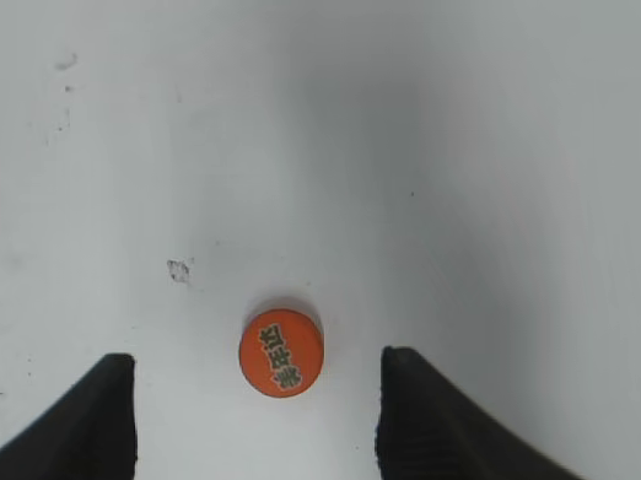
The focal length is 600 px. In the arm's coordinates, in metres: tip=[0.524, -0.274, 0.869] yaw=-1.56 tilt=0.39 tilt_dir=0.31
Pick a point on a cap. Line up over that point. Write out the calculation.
Cap: at (281, 352)
Spot straight below the gripper: (280, 339)
Offset right in the picture ≈ 0.000 m
Offset up in the picture ≈ -0.004 m
Picture right, in the arm's axes = (cos(yaw), sin(yaw)) = (cos(-1.56), sin(-1.56)) = (0.011, -1.000)
Picture up, in the arm's axes = (-sin(yaw), cos(yaw)) = (1.000, 0.011)
Move = offset right × picture right + offset up × picture up = 0.000 × (0.011, -1.000) + (-0.004) × (1.000, 0.011) = (-0.004, 0.000) m
Target = tip + move = (0.524, -0.274) + (-0.004, 0.000) = (0.520, -0.274) m
Length of the move = √((-0.004)² + 0.000²) = 0.004 m
Already lined up (within 0.02 m)? 0.004 < 0.02, so yes
